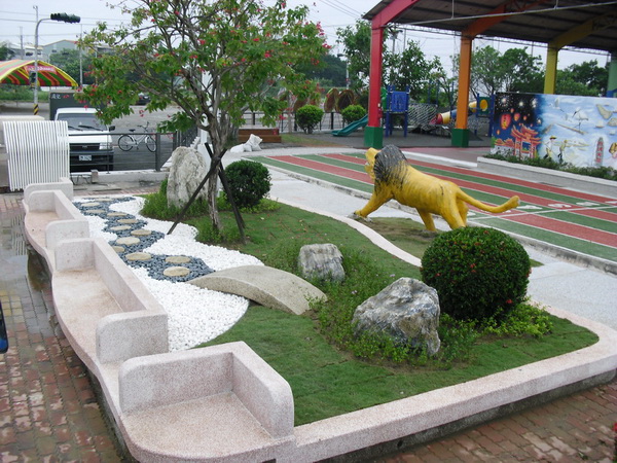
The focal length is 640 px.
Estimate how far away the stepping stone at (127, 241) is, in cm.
891.8
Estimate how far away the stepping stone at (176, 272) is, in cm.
740.5
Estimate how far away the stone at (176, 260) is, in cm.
798.8
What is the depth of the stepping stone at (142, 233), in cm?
948.3
